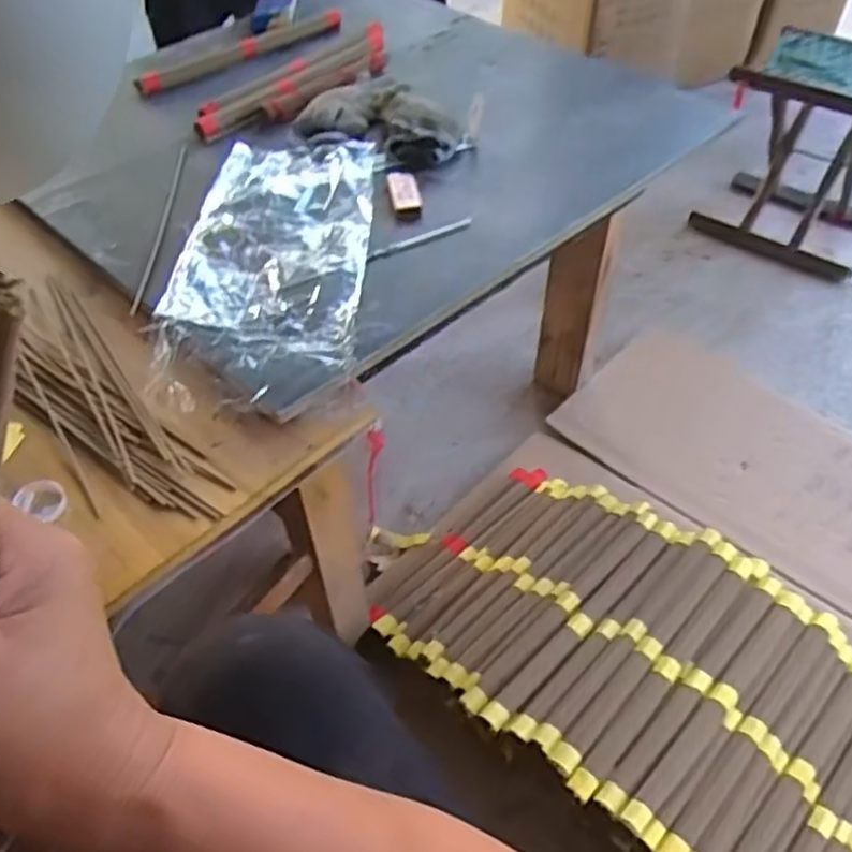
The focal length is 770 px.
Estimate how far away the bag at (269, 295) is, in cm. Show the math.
Edge pixels: (267, 148), (267, 413)
True span ≈ 25.1 cm
Span in pixels = 413 − 148 = 265 px
Distance from the camera = focal length × true span / span in pixels = 770 × 25.1 / 265 = 72.9 cm
